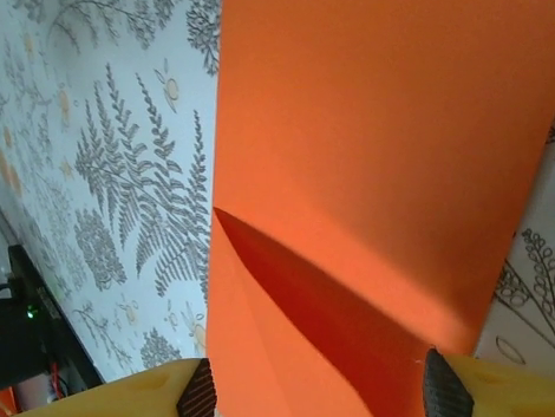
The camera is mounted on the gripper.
Comparing the spot at 160,373 with the spot at 103,62, the object at greater depth is the spot at 103,62.
In terms of distance to the camera, between the spot at 115,139 and the spot at 478,229 the larger belongs to the spot at 115,139.
Taking depth into account, the spot at 115,139 and the spot at 103,62 are 3.4 centimeters apart.
The spot at 296,321 is at a depth of 13.9 centimeters.
The spot at 286,284 has a depth from the camera of 13.9 centimeters.
The distance between the lens and the spot at 1,228 is 52.9 centimeters.
From the spot at 478,229 to the spot at 286,284 it is 6.6 centimeters.
